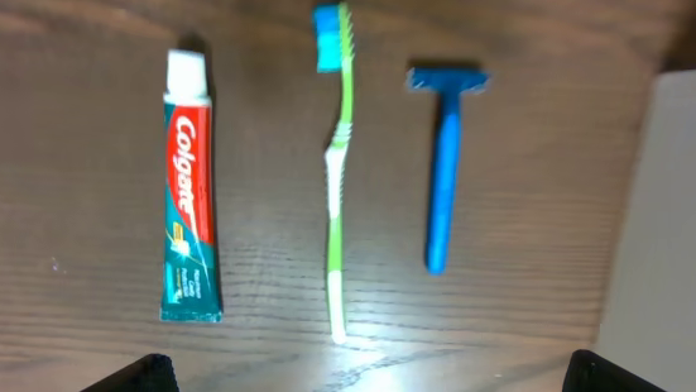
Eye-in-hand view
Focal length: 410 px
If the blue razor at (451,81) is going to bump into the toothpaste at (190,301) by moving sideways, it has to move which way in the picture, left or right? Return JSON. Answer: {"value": "left"}
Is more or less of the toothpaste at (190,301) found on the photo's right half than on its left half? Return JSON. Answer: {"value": "less"}
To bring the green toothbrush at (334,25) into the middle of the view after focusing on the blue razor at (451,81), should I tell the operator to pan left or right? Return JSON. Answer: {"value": "left"}
